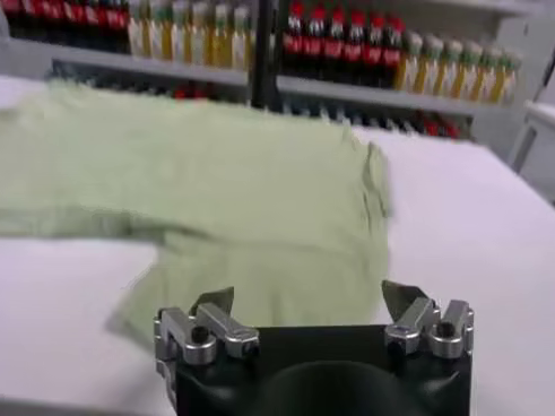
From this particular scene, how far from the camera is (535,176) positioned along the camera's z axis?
209.2 centimetres

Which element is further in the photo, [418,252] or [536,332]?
[418,252]

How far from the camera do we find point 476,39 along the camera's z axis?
127.4 centimetres

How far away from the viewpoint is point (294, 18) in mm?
1211

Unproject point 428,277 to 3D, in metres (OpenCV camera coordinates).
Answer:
(0.153, 0.070, 0.367)

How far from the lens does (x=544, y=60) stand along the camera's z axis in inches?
44.83

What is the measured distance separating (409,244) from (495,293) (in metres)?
0.098

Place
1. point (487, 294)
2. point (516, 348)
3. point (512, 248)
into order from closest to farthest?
point (516, 348)
point (487, 294)
point (512, 248)

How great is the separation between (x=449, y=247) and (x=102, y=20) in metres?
1.328

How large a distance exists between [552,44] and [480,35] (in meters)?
0.223

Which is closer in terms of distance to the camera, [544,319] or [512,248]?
[544,319]

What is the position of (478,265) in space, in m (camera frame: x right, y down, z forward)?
(0.217, 0.061, 0.387)

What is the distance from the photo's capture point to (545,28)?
1.158 metres

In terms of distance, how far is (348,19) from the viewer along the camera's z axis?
122.1 centimetres

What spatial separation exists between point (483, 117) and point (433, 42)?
0.347 metres

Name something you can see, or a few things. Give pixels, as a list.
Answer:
- shirt (207, 181)

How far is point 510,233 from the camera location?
1.452 ft

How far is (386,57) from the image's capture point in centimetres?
124.6
